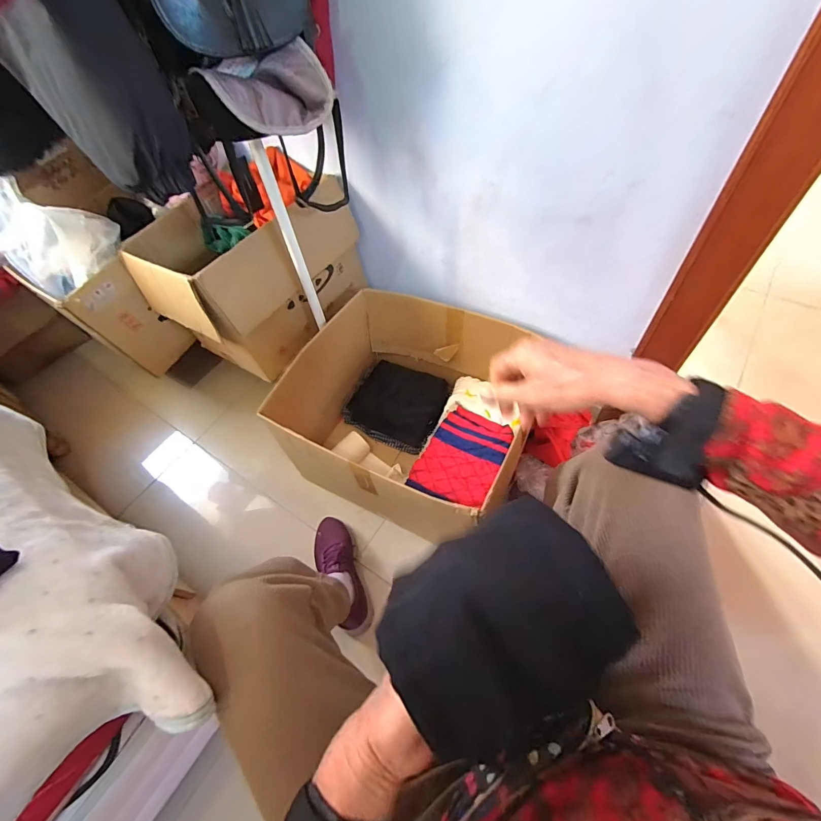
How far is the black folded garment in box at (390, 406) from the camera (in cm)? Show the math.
Endpoints: (356, 387), (438, 423)
Actual size ≈ 24.3 cm
Size in pixels = √((438 - 356)² + (423 - 387)²) = 90 px
Focal length ≈ 400 px
Depth = focal length × actual size / size in pixels = 400 × 24.3 / 90 = 108.0 cm
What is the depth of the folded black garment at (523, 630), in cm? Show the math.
Endpoints: (398, 697), (603, 564)
Actual size ≈ 14.8 cm
Size in pixels = √((603 - 398)² + (697 - 564)²) = 244 px
Depth = focal length × actual size / size in pixels = 400 × 14.8 / 244 = 24.3 cm
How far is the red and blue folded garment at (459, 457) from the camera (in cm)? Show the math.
Endpoints: (478, 414), (441, 499)
Actual size ≈ 21.2 cm
Size in pixels = √((478 - 441)² + (499 - 414)²) = 93 px
Depth = focal length × actual size / size in pixels = 400 × 21.2 / 93 = 91.2 cm
